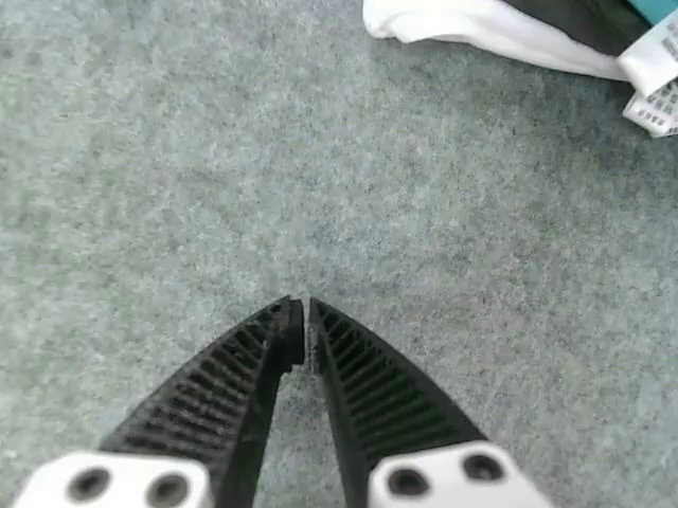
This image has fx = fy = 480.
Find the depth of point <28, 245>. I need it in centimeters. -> 12.2 centimeters
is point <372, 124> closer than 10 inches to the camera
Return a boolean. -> true
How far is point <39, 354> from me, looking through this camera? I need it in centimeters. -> 12.1 centimeters
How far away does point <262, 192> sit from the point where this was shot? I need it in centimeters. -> 13.1 centimeters
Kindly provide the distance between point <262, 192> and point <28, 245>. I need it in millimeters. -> 60 millimeters
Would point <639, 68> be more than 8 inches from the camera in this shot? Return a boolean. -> false
